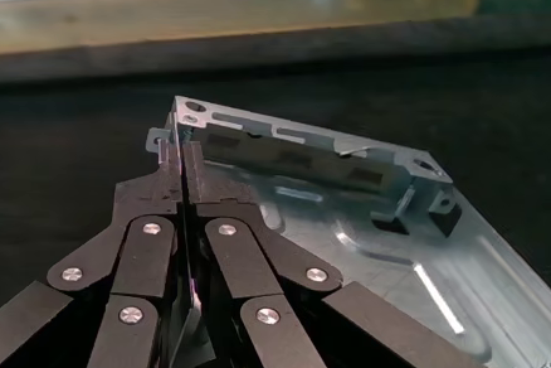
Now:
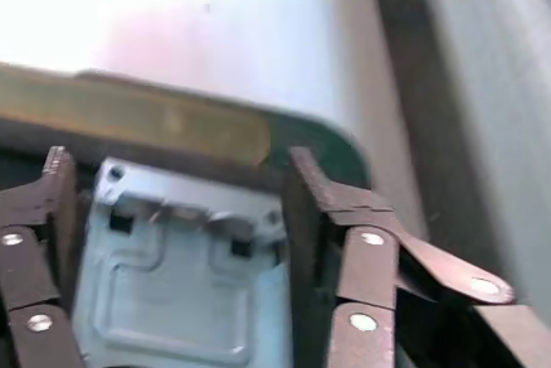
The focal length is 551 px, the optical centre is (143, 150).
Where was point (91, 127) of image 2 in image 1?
[263, 26]
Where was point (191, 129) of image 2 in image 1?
[374, 0]
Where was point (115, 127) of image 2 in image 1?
[289, 19]
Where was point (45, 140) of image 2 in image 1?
[218, 51]
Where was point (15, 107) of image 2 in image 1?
[175, 28]
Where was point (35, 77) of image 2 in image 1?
out of view
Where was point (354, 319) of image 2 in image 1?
on the gripper
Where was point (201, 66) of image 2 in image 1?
out of view
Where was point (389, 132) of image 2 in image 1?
out of view
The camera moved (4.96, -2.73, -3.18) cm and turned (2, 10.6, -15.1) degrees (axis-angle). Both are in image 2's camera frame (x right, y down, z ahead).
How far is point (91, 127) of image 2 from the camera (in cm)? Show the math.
In image 1: (263, 26)
Lens distortion: small
With the camera's turn undone = (263, 26) rotated by (-2, -10.6, 15.1) degrees = (184, 70)
Disparity in x = 184 - 91 = 93 px
Pixels from centre = 184 - 143 = 41 px
Depth = (focal length * move right - pixels from centre * move ahead) / disparity = (551 * 4.96 - 41 * (-3.18)) / 93 = (2732.96 - (-130.38)) / 93 = 2863.34 / 93 = 30.8 cm
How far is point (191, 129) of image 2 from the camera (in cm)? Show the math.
In image 1: (374, 0)
Lens distortion: small
With the camera's turn undone = (374, 0) rotated by (-2, -10.6, 15.1) degrees = (287, 77)
Disparity in x = 287 - 191 = 96 px
Pixels from centre = 287 - 143 = 144 px
Depth = (focal length * move right - pixels from centre * move ahead) / disparity = (551 * 4.96 - 144 * (-3.18)) / 96 = (2732.96 - (-457.92)) / 96 = 3190.88 / 96 = 33.2 cm
